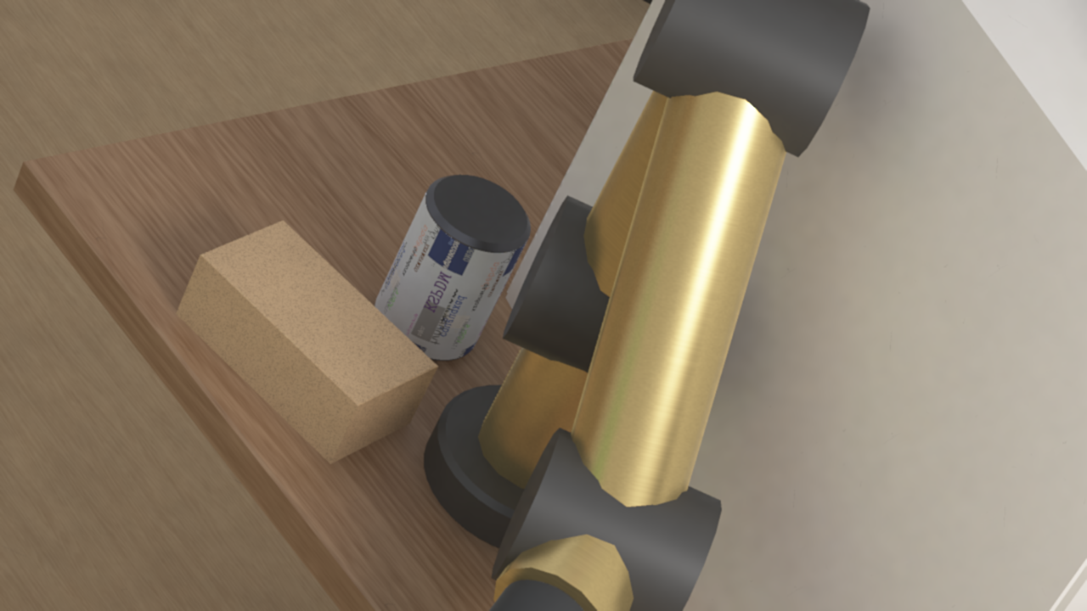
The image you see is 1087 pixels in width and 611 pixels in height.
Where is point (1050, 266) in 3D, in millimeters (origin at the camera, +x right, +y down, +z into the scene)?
(277, -21, 1713)

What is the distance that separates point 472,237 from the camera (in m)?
2.042

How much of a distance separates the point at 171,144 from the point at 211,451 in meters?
0.814

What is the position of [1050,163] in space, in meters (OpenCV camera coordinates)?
(0.277, -0.078, 1.710)

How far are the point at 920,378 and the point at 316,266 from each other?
0.443 metres

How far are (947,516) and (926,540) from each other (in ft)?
0.078

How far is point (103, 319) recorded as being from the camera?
3025 millimetres

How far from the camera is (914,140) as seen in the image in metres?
1.808

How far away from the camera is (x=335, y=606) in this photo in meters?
2.861

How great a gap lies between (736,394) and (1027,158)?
30.9cm

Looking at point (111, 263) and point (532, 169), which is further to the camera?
point (532, 169)

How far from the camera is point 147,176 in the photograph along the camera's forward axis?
7.020 feet

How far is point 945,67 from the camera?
1782mm

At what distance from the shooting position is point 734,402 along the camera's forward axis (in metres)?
1.964

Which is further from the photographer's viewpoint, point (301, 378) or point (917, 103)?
point (301, 378)

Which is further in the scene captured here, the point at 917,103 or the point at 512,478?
the point at 512,478

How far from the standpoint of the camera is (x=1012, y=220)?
1.737m
